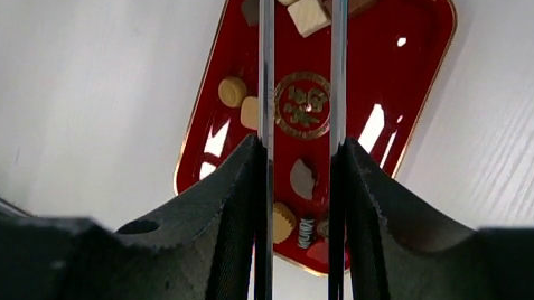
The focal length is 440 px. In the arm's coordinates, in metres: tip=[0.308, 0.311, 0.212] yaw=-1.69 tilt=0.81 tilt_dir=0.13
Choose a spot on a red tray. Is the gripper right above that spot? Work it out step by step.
Red tray: pixel (399, 40)
Spot straight below the gripper: (368, 91)
Offset right in the picture ≈ 0.022 m
Offset up in the picture ≈ 0.039 m
Picture right, in the arm's axes = (cos(yaw), sin(yaw)) = (cos(-1.69), sin(-1.69)) = (-0.119, -0.993)
Picture up, in the arm's axes = (-sin(yaw), cos(yaw)) = (0.993, -0.119)
Move = offset right × picture right + offset up × picture up = 0.022 × (-0.119, -0.993) + 0.039 × (0.993, -0.119) = (0.036, -0.026) m
Target = tip + move = (0.308, 0.311) + (0.036, -0.026) = (0.344, 0.285) m
Distance to move = √(0.036² + (-0.026)²) = 0.044 m
Lined up (within 0.02 m)? 0.044 ≥ 0.02, so no
